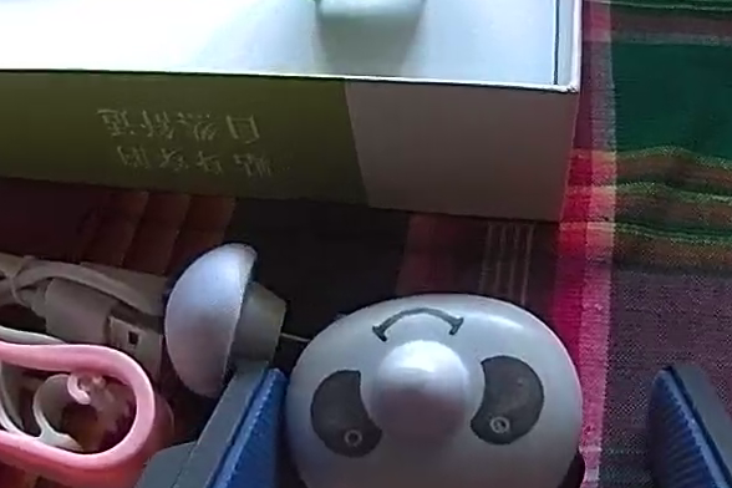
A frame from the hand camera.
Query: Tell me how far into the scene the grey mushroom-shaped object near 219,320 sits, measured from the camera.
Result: Depth: 11.2 cm.
